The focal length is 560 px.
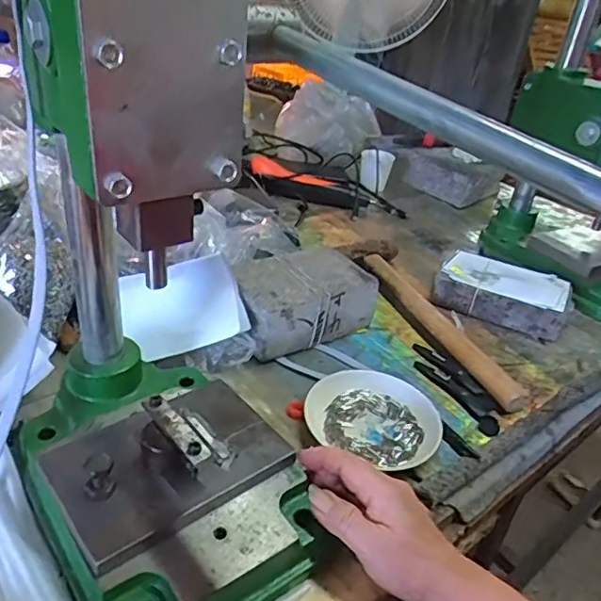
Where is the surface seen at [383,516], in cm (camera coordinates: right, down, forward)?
(5.4, 13.9, 36.1)

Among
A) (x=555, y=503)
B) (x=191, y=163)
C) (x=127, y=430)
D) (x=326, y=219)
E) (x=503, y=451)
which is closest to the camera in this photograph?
(x=191, y=163)

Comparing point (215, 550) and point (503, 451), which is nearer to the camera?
point (215, 550)

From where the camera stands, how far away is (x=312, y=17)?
1271 mm

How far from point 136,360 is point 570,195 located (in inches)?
14.64

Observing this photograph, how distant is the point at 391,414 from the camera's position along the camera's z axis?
514mm

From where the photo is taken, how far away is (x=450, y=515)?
0.434m

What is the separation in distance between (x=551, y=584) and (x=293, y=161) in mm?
859

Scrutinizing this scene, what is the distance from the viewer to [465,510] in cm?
44.1

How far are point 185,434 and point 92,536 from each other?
80 millimetres

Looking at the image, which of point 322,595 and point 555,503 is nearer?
point 322,595

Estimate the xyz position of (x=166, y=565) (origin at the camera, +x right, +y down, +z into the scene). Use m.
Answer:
(-0.080, 0.157, 0.333)

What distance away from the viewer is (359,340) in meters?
0.613

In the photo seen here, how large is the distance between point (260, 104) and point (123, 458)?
1.218 metres

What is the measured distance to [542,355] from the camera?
0.610 metres

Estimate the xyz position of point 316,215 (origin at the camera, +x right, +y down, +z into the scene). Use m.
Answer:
(0.024, -0.134, 0.879)

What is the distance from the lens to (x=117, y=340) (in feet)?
1.510

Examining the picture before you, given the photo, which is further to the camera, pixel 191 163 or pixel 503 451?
pixel 503 451

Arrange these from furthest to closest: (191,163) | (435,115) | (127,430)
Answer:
1. (127,430)
2. (191,163)
3. (435,115)

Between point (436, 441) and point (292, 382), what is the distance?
148 mm

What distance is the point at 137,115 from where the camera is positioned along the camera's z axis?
247 millimetres

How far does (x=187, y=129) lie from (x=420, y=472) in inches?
13.06

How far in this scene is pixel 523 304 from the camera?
633 millimetres
